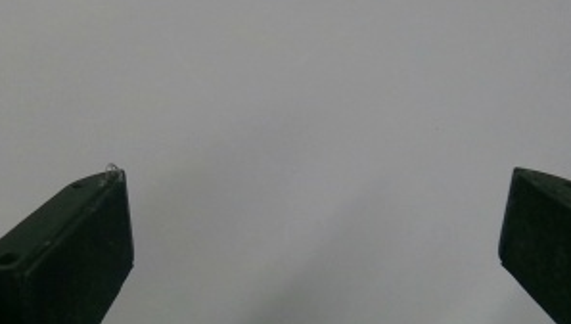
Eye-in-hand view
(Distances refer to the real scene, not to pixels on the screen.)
Q: How far is the spot at (395, 288) located from the spot at (508, 16)?
A: ~18.7 cm
Q: how about the spot at (437, 208), is it farther than 7 cm from the camera
A: yes
Q: Let me know the depth of the spot at (196, 167).
A: ~19.3 cm
Q: distance from camera to the spot at (508, 16)?
A: ~24.9 cm
Q: Work out which of the spot at (474, 250) and the spot at (430, 77) is closer to the camera.
A: the spot at (474, 250)
Q: Measure the straight-line distance from the spot at (196, 167) to the spot at (474, 250).
A: ~12.2 cm
